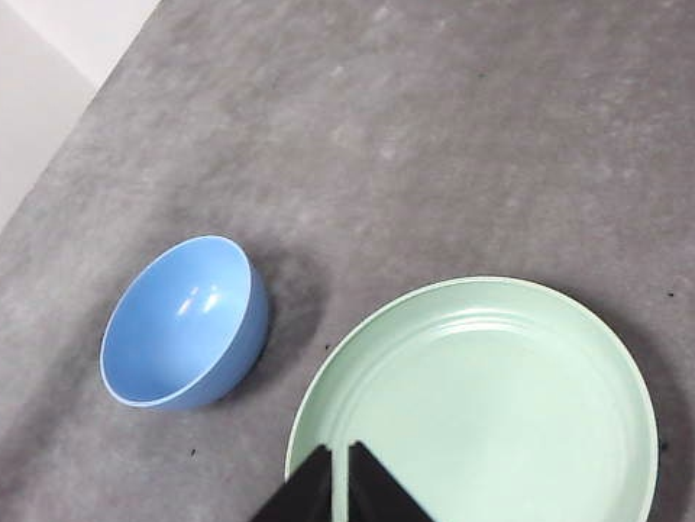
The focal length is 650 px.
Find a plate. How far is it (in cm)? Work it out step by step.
Location: (501, 400)
Edges: (288, 450), (656, 453)
Apparent span = sqrt((656 - 288)^2 + (453 - 450)^2) = 368 px
Physical span: about 19.3 cm
Depth = focal length * physical span / apparent span = 650 * 19.3 / 368 = 34.1 cm
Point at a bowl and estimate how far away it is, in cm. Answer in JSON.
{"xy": [186, 332], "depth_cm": 51.1}
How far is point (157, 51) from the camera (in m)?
0.831
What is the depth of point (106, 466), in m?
0.500
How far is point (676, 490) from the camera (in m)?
0.300
